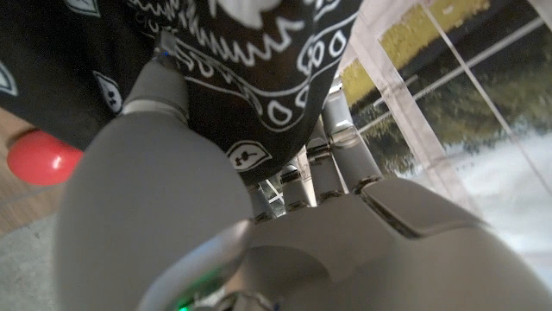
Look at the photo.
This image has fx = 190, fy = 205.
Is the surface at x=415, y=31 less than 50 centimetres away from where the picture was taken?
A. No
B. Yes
B.
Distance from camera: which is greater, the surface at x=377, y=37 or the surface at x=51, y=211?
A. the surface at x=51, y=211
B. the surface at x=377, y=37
A.
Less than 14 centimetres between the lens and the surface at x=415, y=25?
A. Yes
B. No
B.
